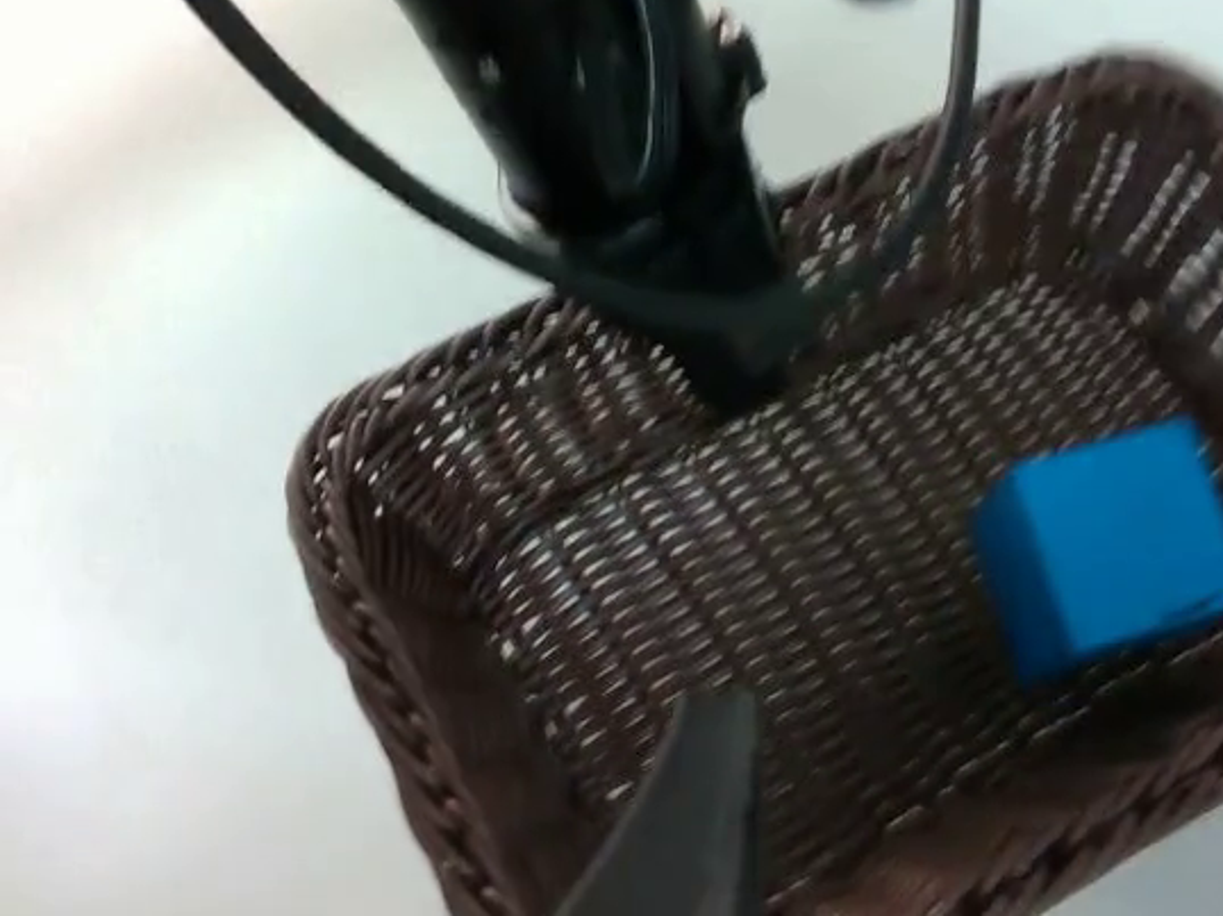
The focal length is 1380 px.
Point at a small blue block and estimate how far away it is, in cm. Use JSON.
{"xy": [1108, 551], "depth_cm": 38.4}
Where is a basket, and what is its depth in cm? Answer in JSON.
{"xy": [542, 546], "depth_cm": 44.7}
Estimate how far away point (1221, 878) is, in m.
0.407
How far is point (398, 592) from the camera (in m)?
0.403
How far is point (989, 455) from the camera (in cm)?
46.3
